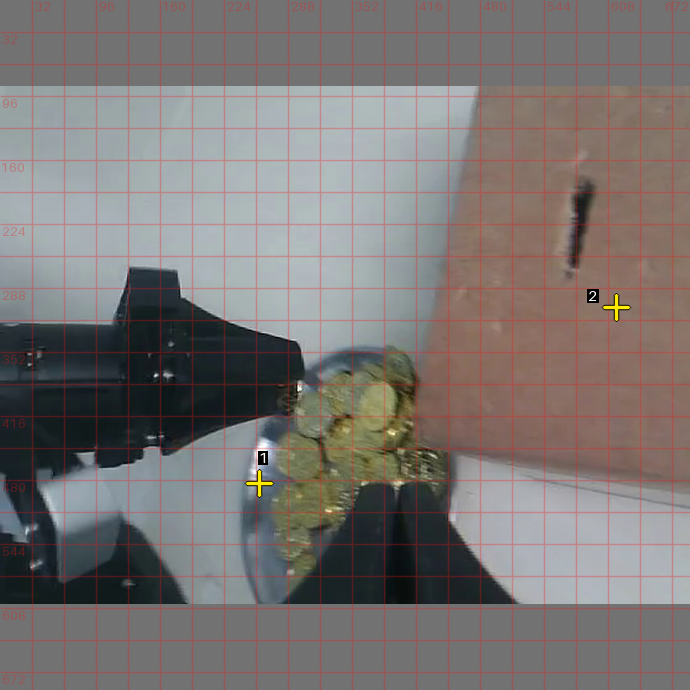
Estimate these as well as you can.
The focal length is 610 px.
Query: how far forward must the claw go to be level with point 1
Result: ~31.2 cm.
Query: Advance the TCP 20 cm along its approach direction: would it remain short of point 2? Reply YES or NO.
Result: NO.
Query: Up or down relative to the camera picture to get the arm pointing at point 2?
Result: Up.
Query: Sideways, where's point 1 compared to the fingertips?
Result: Left 10.0 cm.
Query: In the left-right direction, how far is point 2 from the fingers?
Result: Right 8.5 cm.
